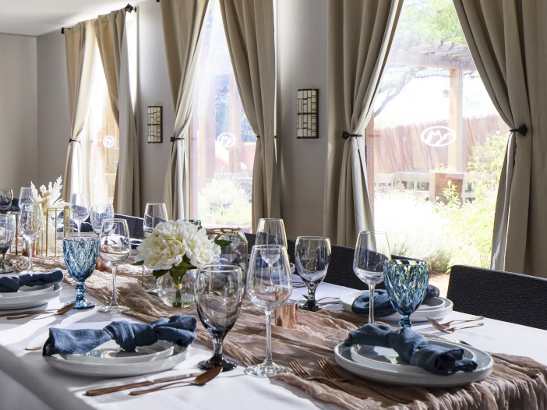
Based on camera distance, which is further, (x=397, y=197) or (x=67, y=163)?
(x=67, y=163)

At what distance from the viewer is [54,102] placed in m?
9.85

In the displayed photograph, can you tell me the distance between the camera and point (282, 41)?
6163 mm

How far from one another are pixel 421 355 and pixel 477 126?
381 cm

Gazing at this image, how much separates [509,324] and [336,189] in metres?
3.75

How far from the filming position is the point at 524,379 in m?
1.38

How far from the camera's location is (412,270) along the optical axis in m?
1.62

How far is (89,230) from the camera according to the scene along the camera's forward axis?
3167 mm

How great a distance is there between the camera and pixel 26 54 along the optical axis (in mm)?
10113

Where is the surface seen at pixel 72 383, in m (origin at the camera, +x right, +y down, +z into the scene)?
(-0.35, 0.31, 1.29)

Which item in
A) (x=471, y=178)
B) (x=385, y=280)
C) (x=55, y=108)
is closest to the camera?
(x=385, y=280)

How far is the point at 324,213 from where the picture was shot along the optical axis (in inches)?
222

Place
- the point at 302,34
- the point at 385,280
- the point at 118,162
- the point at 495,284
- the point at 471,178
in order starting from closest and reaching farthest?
the point at 385,280, the point at 495,284, the point at 471,178, the point at 302,34, the point at 118,162

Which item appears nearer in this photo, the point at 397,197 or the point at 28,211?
the point at 28,211

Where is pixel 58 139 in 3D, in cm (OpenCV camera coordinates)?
(-278, -85, 976)

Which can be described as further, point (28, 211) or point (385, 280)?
point (28, 211)

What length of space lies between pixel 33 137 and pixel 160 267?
9.10 meters

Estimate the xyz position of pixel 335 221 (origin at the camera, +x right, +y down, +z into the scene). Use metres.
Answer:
(0.44, 0.12, 5.57)

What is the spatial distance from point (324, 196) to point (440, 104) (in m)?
1.08

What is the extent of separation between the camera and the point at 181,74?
7193mm

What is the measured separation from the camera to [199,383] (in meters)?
1.31

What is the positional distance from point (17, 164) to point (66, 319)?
8.82 metres

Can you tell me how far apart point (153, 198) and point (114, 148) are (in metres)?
1.17
